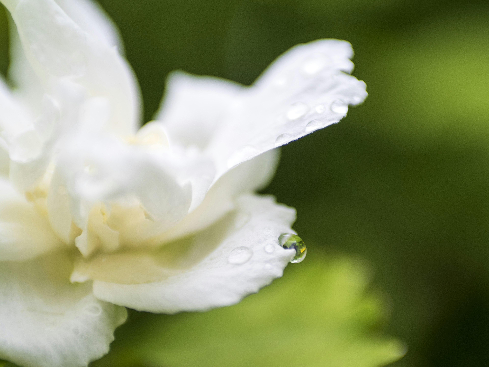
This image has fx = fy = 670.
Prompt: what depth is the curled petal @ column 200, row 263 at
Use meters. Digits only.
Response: 0.112

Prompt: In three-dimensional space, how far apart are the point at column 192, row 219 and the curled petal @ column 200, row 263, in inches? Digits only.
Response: 0.4

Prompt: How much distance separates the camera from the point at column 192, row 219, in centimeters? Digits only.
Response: 11.8

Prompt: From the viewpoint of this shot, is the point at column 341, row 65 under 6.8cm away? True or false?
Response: false

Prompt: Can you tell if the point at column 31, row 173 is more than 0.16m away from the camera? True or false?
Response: false

